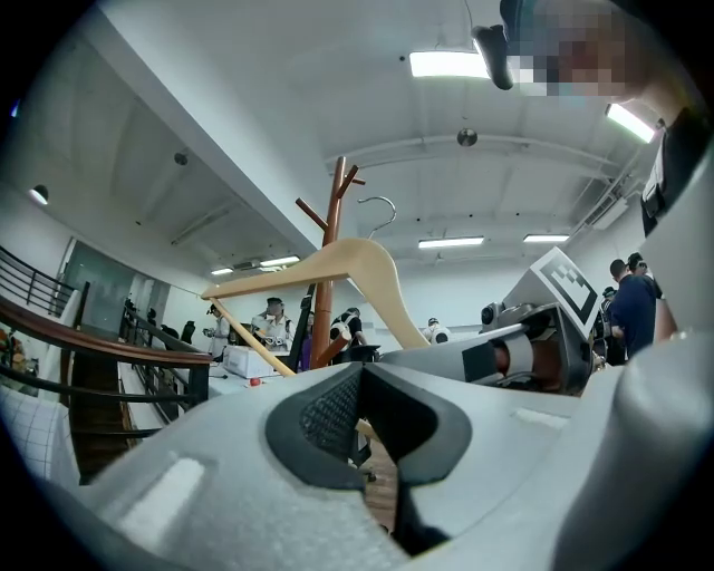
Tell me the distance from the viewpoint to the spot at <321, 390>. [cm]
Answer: ~7.0 cm.
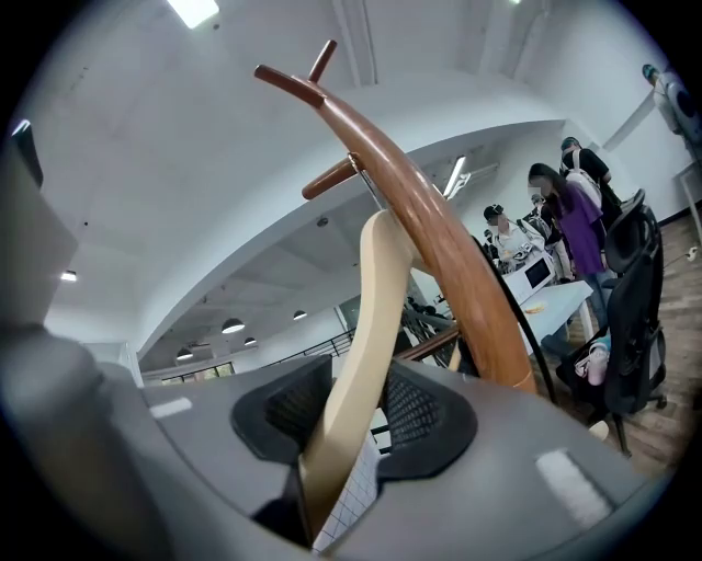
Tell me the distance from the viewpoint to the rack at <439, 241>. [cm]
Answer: ~8.5 cm.
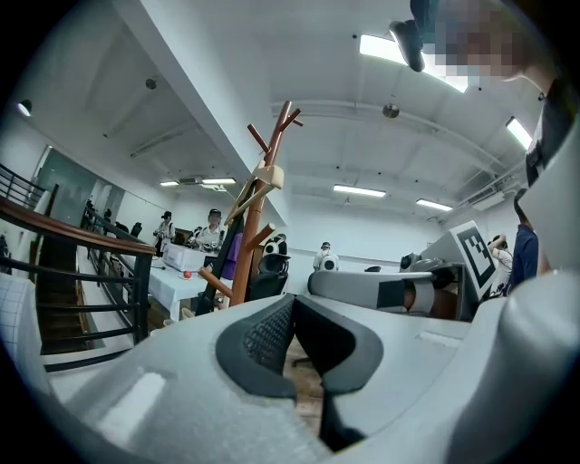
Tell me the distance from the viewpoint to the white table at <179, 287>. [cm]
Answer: ~82.4 cm.
